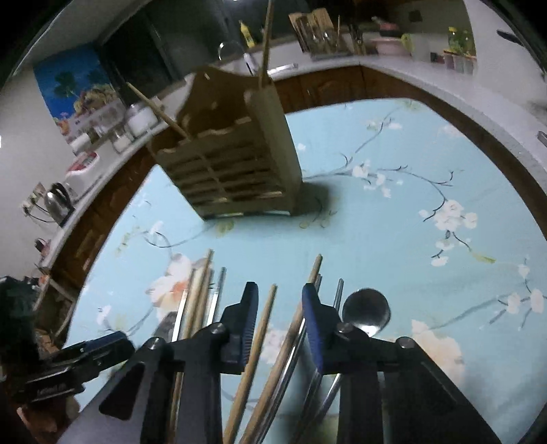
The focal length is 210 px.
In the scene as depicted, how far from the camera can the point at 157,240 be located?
0.972ft

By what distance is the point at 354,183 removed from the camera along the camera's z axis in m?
0.236

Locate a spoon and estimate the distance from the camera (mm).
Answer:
(365,310), 132 mm

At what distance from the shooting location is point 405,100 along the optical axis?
36.5 cm

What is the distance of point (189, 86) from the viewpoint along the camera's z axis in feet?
4.544

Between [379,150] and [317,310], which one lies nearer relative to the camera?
[317,310]

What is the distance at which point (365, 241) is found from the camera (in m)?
0.181

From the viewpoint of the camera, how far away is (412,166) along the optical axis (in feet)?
0.724

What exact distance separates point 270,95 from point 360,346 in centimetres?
20.4

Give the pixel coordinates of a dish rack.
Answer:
[324, 30]

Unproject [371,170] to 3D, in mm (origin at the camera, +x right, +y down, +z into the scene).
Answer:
(118, -81, 241)

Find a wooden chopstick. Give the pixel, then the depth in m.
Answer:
(263,327), 0.162 m

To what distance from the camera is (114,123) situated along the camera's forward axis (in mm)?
1414

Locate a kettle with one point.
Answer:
[56,201]

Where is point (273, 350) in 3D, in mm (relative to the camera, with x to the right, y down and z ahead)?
(-4, 90, 146)

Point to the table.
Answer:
[393,238]

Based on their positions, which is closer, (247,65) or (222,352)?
(222,352)

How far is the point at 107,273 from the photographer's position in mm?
299

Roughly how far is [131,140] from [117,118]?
572 mm

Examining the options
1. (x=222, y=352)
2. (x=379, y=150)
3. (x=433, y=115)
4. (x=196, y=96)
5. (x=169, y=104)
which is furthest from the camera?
(x=169, y=104)

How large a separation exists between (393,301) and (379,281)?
0.021 metres

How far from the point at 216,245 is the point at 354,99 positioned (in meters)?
1.175
